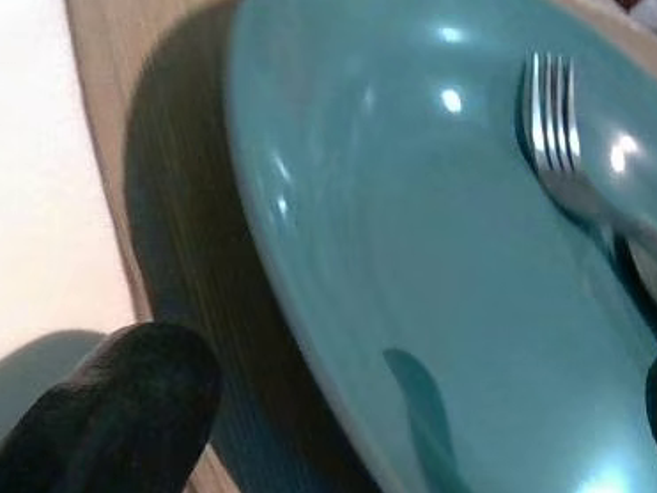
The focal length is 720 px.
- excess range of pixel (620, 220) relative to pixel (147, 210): 3.6 inches
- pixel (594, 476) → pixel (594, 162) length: 4.7 inches
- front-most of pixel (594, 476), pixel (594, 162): pixel (594, 476)
